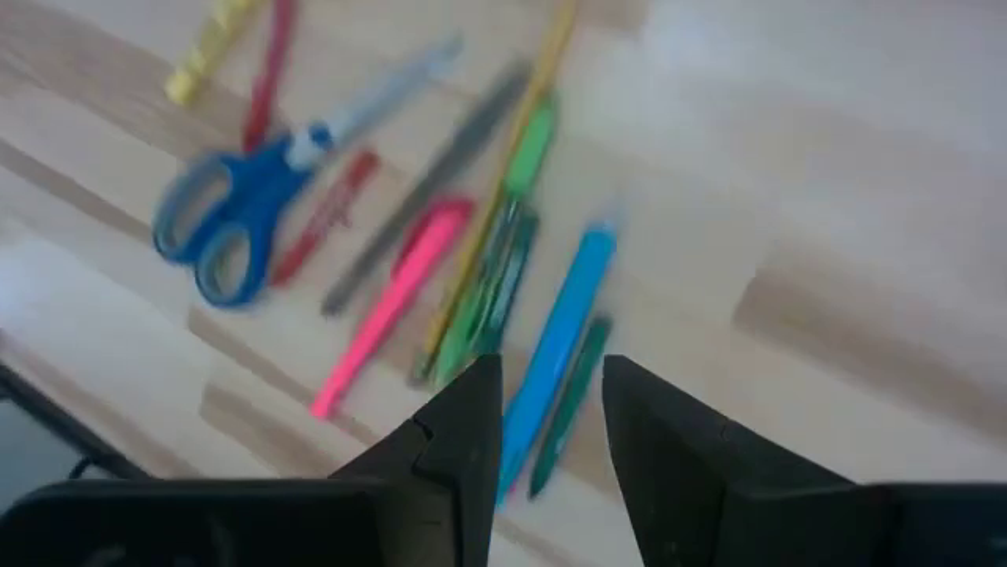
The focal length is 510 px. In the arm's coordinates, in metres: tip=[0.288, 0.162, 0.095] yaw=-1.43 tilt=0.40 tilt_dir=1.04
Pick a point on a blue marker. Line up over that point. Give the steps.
Blue marker: at (529, 407)
Going straight down, the gripper lands at: (614, 301)
Error right in the image ≈ -0.033 m
Error up in the image ≈ -0.046 m
Image right, in the arm's axes = (cos(yaw), sin(yaw)) = (cos(-1.43), sin(-1.43)) = (0.140, -0.990)
Image up, in the arm's axes = (-sin(yaw), cos(yaw)) = (0.990, 0.140)
Move = error right * image right + error up * image up = -0.033 * (0.140, -0.990) + (-0.046) * (0.990, 0.140) = (-0.050, 0.026) m
Target = tip + move = (0.288, 0.162) + (-0.050, 0.026) = (0.238, 0.188) m
Length of the move = sqrt((-0.050)^2 + 0.026^2) = 0.056 m
Lined up already (within 0.02 m)? 0.056 >= 0.02, so no
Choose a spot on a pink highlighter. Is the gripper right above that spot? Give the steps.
Pink highlighter: at (442, 221)
Going straight down, the gripper lands at: (614, 301)
Error right in the image ≈ -0.074 m
Error up in the image ≈ 0.034 m
Image right, in the arm's axes = (cos(yaw), sin(yaw)) = (cos(-1.43), sin(-1.43)) = (0.140, -0.990)
Image up, in the arm's axes = (-sin(yaw), cos(yaw)) = (0.990, 0.140)
Move = error right * image right + error up * image up = -0.074 * (0.140, -0.990) + 0.034 * (0.990, 0.140) = (0.023, 0.078) m
Target = tip + move = (0.288, 0.162) + (0.023, 0.078) = (0.311, 0.240) m
Length of the move = sqrt(0.023^2 + 0.078^2) = 0.081 m
Lined up (within 0.02 m)? 0.081 >= 0.02, so no
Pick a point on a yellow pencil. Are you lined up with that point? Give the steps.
Yellow pencil: at (546, 63)
Going straight down, the gripper lands at: (614, 301)
Error right in the image ≈ -0.029 m
Error up in the image ≈ 0.099 m
Image right, in the arm's axes = (cos(yaw), sin(yaw)) = (cos(-1.43), sin(-1.43)) = (0.140, -0.990)
Image up, in the arm's axes = (-sin(yaw), cos(yaw)) = (0.990, 0.140)
Move = error right * image right + error up * image up = -0.029 * (0.140, -0.990) + 0.099 * (0.990, 0.140) = (0.094, 0.043) m
Target = tip + move = (0.288, 0.162) + (0.094, 0.043) = (0.382, 0.205) m
Length of the move = sqrt(0.094^2 + 0.043^2) = 0.103 m
Lined up (within 0.02 m)? 0.103 >= 0.02, so no
